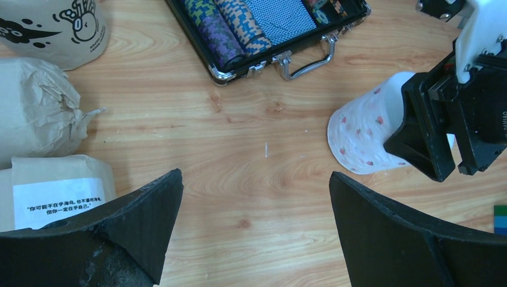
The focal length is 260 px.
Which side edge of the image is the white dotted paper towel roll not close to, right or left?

left

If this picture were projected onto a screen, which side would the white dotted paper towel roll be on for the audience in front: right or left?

right

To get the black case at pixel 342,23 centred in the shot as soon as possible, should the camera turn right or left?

right

